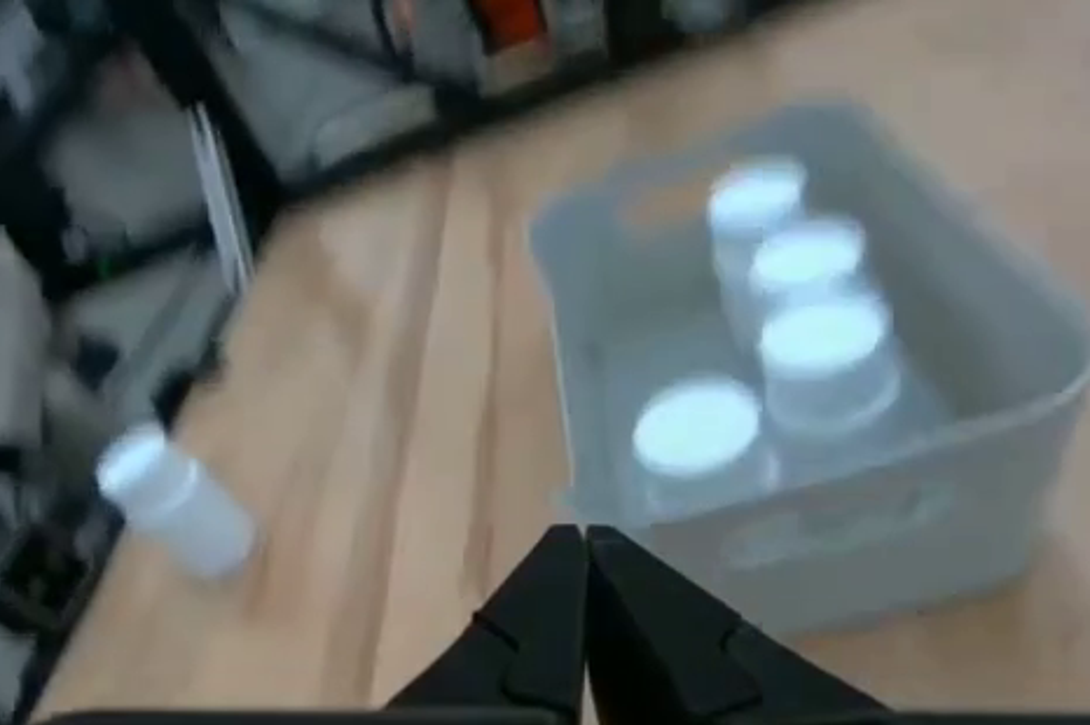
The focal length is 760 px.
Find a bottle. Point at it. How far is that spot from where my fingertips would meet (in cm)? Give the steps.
Where the fingertips would meet: pixel (577, 551), depth ≈ 10.9 cm
Bottle: pixel (164, 492), depth ≈ 33.9 cm
Forward = object depth - fingertip depth = 33.9 - 10.9 = 23.0 cm
Right of the fingertips ≈ -16.4 cm
Down from the fingertips ≈ 1.3 cm
Total distance = sqrt(forward^2 + right^2 + down^2) = sqrt(23.0^2 + (-16.4)^2 + 1.3^2) = 28.3 cm
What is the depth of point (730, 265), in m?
0.287
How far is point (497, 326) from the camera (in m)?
0.432
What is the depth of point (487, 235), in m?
0.517
